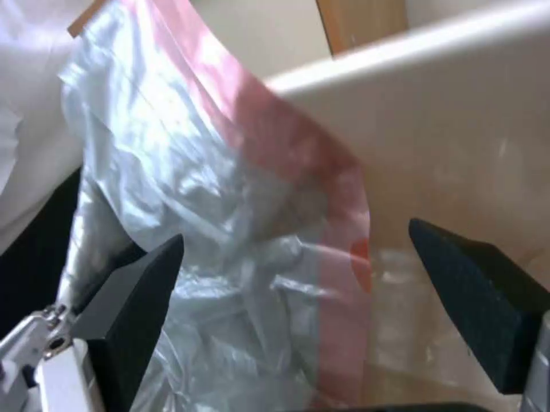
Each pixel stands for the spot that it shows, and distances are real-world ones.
**Question:** Now find how far the spot at [283, 28] is from the spot at [263, 52]. No need to be exact.
**Answer:** 4 centimeters

**Question:** Is the spot at [459, 288] nearer the camera than the spot at [70, 156], or is it the reverse?
**Answer:** the spot at [459, 288]

**Question:** depth from camera for the spot at [46, 261]
No need to be exact.
**Answer:** 44 centimeters

**Question:** Which of the two, the spot at [76, 281] or the spot at [283, 28], is further from the camera?
**Answer:** the spot at [283, 28]

